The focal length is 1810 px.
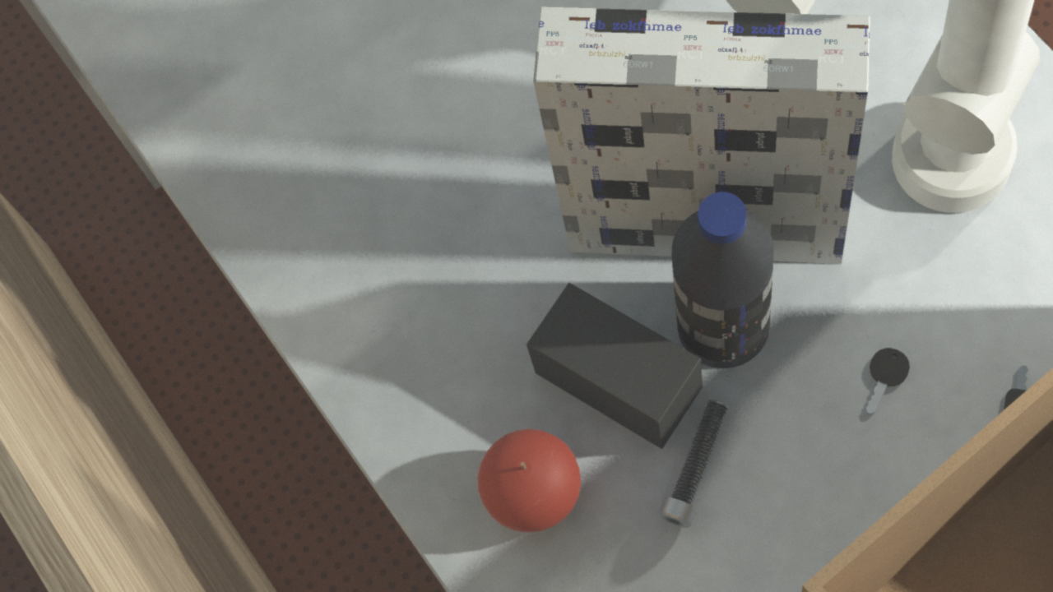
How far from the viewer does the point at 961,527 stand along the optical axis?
124.4 centimetres

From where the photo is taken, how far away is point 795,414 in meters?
1.29

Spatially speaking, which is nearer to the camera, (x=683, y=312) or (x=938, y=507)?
(x=938, y=507)

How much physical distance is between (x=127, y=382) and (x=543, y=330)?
783 millimetres

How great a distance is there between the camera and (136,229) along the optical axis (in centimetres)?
211.3

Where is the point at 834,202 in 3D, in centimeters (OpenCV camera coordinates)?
(20.8, -6.3, 122.3)

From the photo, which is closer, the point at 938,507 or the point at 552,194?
the point at 938,507

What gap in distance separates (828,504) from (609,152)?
29.7 cm

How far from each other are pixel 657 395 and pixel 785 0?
29.1cm

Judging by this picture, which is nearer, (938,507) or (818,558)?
(938,507)

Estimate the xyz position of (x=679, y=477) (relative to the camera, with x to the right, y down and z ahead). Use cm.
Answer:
(10.7, 12.7, 126.5)

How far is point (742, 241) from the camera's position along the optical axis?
1.15 metres

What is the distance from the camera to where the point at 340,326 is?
4.424 ft

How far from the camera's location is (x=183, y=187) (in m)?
1.40

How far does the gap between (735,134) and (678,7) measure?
0.993 feet

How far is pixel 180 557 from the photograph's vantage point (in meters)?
1.37

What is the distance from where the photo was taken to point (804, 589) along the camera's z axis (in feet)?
3.37
